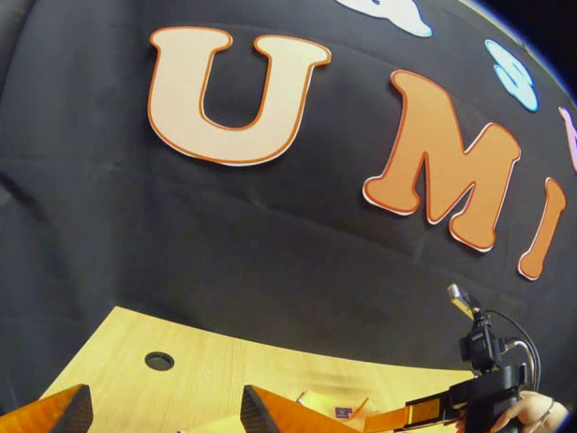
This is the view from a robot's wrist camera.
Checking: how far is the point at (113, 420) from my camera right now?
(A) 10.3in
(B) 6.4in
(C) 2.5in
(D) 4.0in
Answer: (A) 10.3in
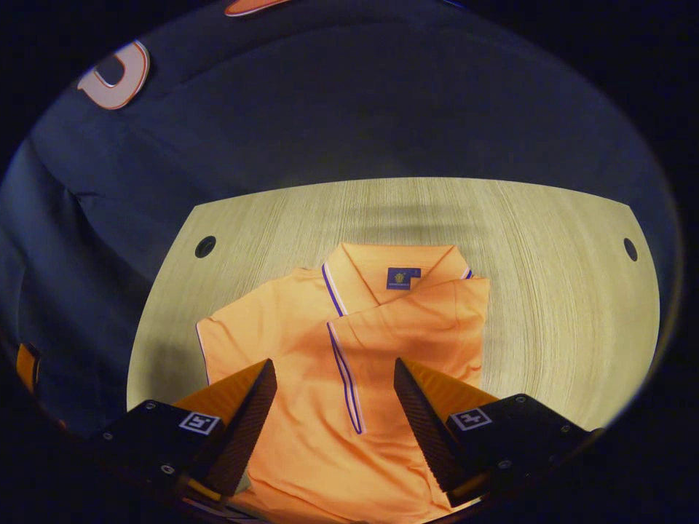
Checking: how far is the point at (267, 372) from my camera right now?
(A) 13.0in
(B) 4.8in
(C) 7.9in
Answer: (B) 4.8in
